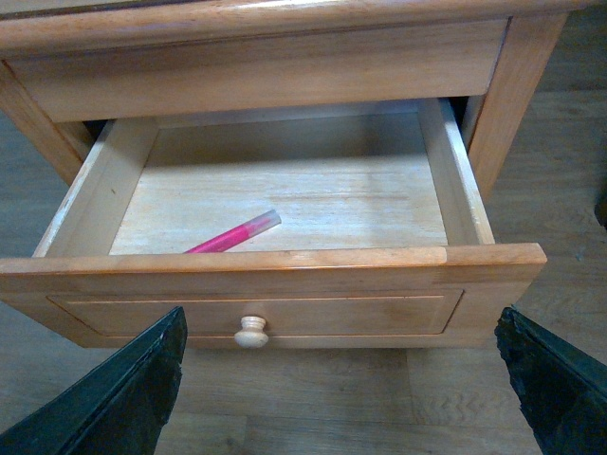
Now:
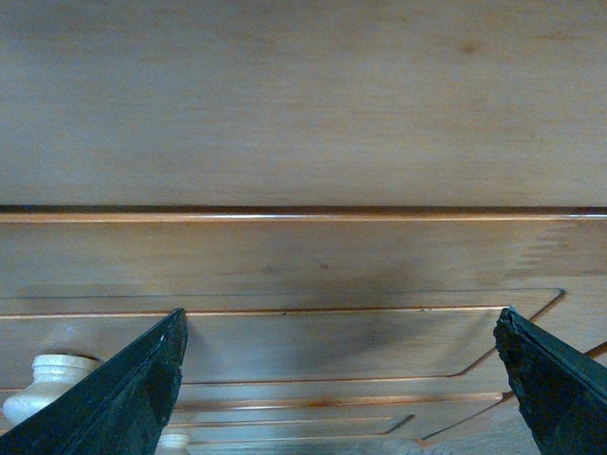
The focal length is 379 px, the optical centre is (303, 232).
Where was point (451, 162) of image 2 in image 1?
[381, 89]
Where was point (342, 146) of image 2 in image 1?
[358, 87]
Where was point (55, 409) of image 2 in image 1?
on the gripper
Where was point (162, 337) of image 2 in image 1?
on the gripper
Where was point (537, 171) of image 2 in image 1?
[401, 90]
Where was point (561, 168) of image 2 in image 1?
[406, 89]
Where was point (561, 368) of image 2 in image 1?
on the gripper
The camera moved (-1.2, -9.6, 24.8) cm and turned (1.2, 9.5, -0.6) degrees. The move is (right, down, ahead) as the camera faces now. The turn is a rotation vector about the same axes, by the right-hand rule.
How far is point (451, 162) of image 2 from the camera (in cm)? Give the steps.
Match in image 1: (381, 89)
Lens distortion: small
Without the rotation = (381, 89) rotated by (-1.2, -9.5, 0.6) degrees = (318, 101)
Parallax in x = 318 - 451 = -133 px
Pixels from centre = 318 - 303 = 15 px
Depth = (focal length * move right - pixels from centre * move ahead) / parallax = (379 * (-1.2) - 15 * 24.8) / (-133) = (-454.8 - 372) / (-133) = -826.8 / (-133) = 6.2 cm
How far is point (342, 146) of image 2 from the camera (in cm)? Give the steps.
Match in image 1: (358, 87)
Lens distortion: small
Without the rotation = (358, 87) rotated by (-1.2, -9.5, 0.6) degrees = (296, 98)
Parallax in y = 98 - 146 = -48 px
Pixels from centre = 98 - 232 = -134 px
Depth = (focal length * move down - pixels from centre * move ahead) / parallax = (379 * (-9.6) - (-134) * 24.8) / (-48) = (-3638.4 - (-3323.2)) / (-48) = -315.2 / (-48) = 6.6 cm
